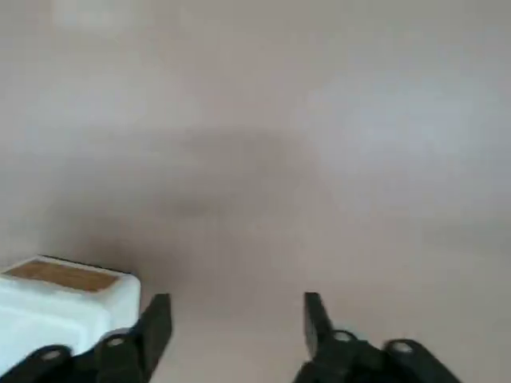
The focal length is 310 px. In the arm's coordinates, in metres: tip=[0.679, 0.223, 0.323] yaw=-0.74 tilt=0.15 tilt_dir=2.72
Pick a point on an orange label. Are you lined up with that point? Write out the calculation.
Orange label: at (65, 275)
Where the gripper would land: (282, 194)
Gap right in the image ≈ -0.330 m
Gap up in the image ≈ -0.122 m
Image right, in the arm's axes = (cos(yaw), sin(yaw)) = (cos(-0.74), sin(-0.74)) = (0.738, -0.674)
Image up, in the arm's axes = (-sin(yaw), cos(yaw)) = (0.674, 0.738)
Move = gap right · image right + gap up · image up = -0.330 · (0.738, -0.674) + (-0.122) · (0.674, 0.738) = (-0.326, 0.132) m
New position = tip + move = (0.679, 0.223) + (-0.326, 0.132) = (0.353, 0.355) m
Distance to move = √((-0.326)² + 0.132²) = 0.352 m
Lined up (within 0.02 m)? 0.352 ≥ 0.02, so no
